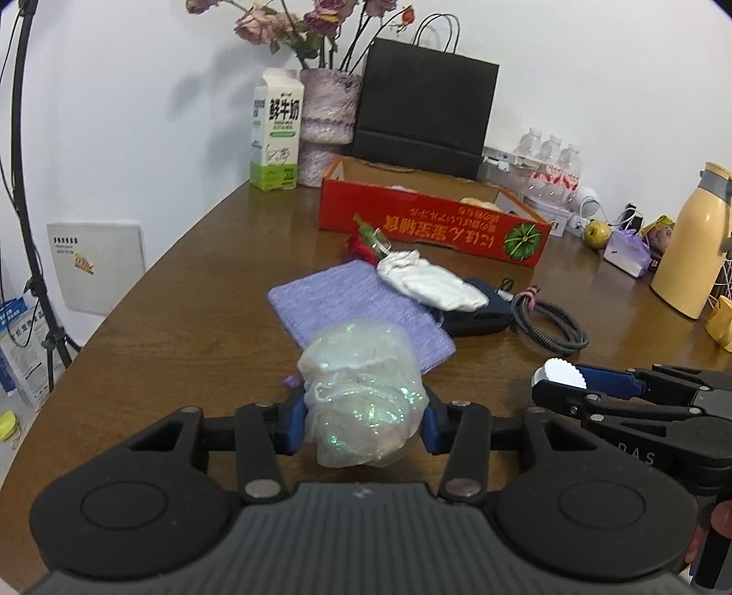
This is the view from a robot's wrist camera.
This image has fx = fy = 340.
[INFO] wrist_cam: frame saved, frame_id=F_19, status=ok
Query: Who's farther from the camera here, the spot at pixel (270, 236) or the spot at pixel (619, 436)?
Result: The spot at pixel (270, 236).
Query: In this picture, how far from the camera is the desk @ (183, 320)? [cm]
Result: Looks like 24.5 cm.
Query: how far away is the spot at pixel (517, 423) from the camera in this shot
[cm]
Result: Roughly 9.8 cm from the viewpoint.
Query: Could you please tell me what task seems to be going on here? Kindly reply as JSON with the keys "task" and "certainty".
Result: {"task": "holding or moving a crumpled white item above a cluttered table", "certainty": "moderate"}
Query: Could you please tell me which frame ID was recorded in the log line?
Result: The recorded frame ID is F_19.
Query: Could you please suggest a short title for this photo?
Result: Gripper over a cluttered table
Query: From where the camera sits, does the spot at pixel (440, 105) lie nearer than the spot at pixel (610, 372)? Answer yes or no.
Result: No
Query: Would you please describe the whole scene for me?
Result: A brown wooden-looking table stands in a room with pale walls, and black gripper parts reach in from the bottom of the view around a crumpled white item. On the table are a bluish-purple cloth, a white cloth-like item, a dark coiled ring and a red box with lettering. Towards the back there are flowers in a vase, a green and white carton and some clear bottles, with a tan flask on the right.
